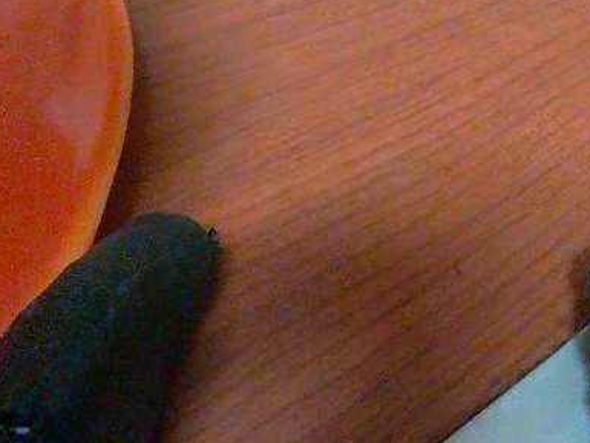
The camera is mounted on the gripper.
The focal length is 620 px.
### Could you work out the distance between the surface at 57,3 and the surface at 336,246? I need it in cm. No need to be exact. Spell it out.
Seven centimetres.

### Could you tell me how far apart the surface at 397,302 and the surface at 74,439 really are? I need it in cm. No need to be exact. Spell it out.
Six centimetres.

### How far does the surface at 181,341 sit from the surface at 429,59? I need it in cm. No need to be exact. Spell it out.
Nine centimetres.

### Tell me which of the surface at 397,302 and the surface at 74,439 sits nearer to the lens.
The surface at 74,439.

